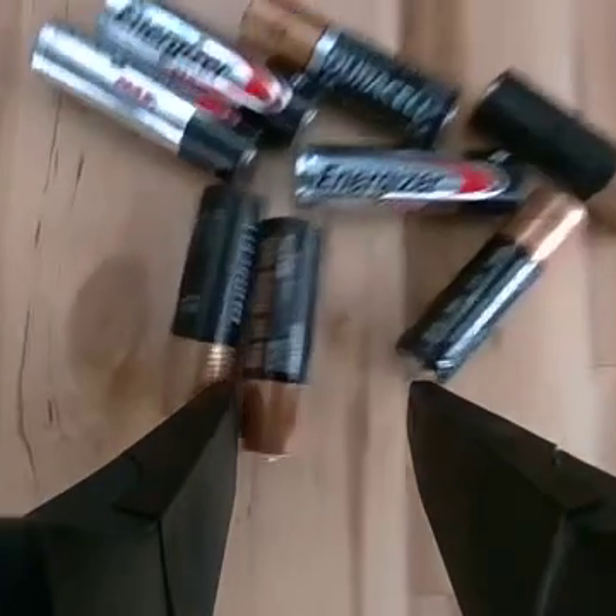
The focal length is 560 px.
[request] Is the gripper pointing at the black battery near (272, 325) tightly enough, meaning within 4 cm?
1: No
2: Yes
[reply] 2: Yes
[request] How far back from the lens is the black battery near (272, 325)?
1: 17.3 cm
2: 11.2 cm
3: 26.5 cm
[reply] 2: 11.2 cm
